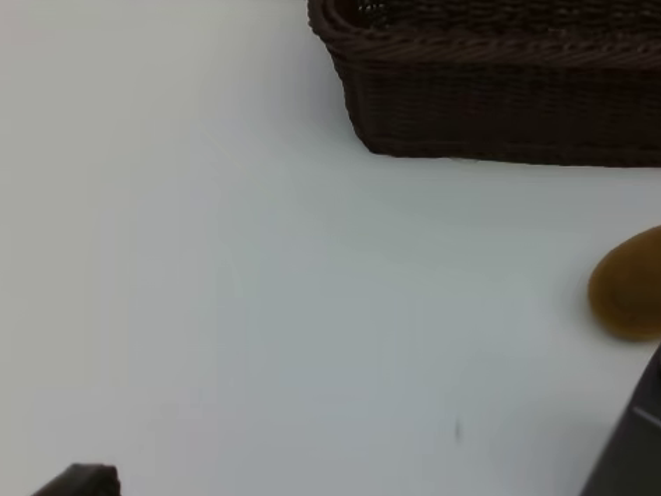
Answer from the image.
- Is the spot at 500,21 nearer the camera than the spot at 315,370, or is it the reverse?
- the spot at 315,370
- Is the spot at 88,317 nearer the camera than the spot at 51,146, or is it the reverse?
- the spot at 88,317
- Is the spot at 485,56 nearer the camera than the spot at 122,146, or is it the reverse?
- the spot at 485,56
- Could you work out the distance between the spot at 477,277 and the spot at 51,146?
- 12.5 inches
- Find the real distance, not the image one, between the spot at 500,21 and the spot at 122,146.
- 13.1 inches
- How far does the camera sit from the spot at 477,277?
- 21.2 inches
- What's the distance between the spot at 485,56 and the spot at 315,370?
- 8.3 inches
